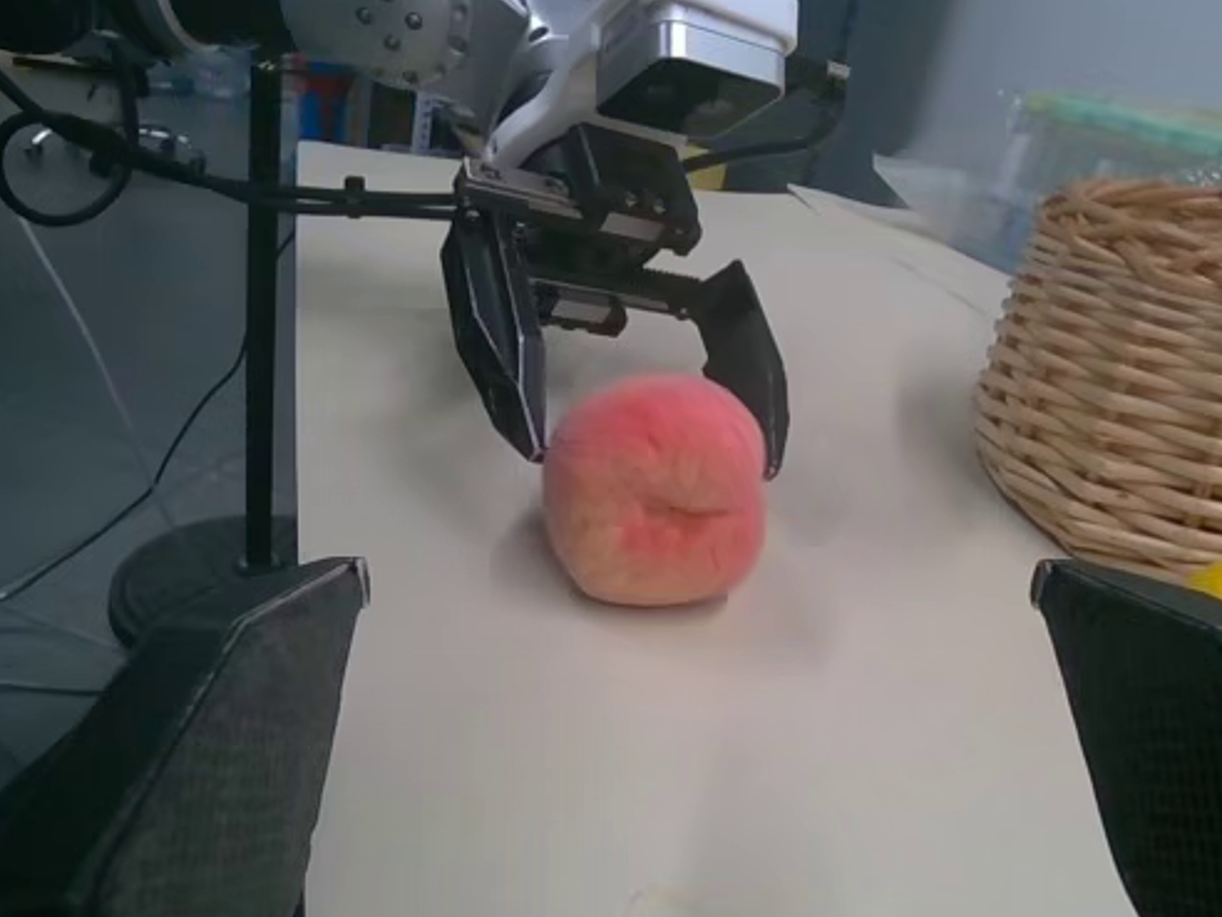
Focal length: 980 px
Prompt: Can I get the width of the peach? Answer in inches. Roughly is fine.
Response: 2 inches.

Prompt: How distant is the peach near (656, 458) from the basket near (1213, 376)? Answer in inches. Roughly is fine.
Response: 6 inches.

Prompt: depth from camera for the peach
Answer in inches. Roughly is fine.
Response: 9 inches.

